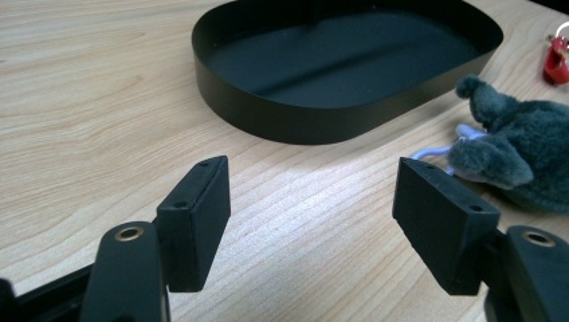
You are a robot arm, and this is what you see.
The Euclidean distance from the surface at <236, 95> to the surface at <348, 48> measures 14.4 centimetres.
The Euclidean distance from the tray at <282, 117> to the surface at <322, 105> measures 5.2 centimetres.
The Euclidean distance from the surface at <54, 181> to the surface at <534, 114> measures 25.4 centimetres.
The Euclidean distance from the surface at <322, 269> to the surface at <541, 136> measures 13.0 centimetres.
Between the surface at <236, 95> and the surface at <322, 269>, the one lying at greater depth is the surface at <236, 95>.
